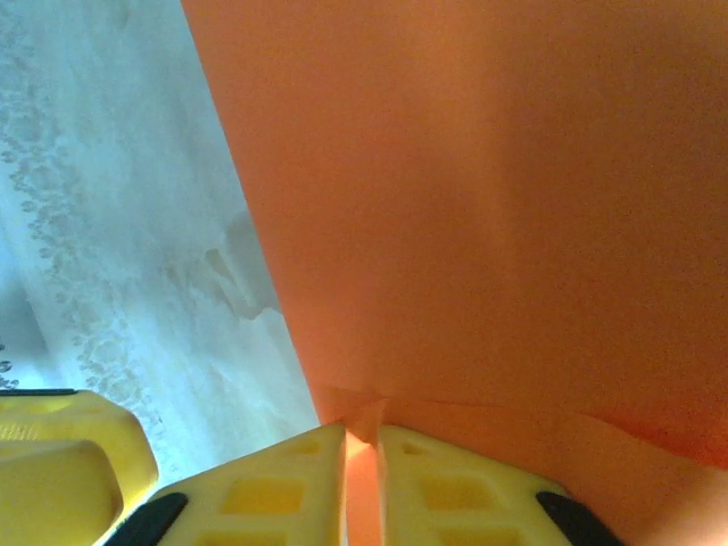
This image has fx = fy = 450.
Q: What's the depth to point (x=143, y=196)? Roughly is fine. Don't use digits.
A: fifteen centimetres
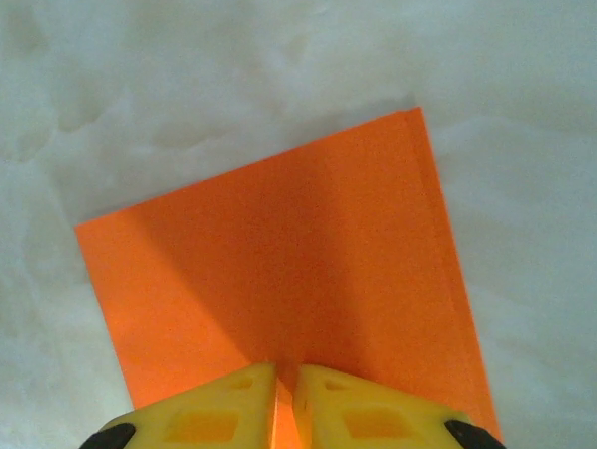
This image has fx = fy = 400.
Q: What's the depth to point (x=369, y=301)? Roughly is fine. Don't use digits.
A: eight centimetres
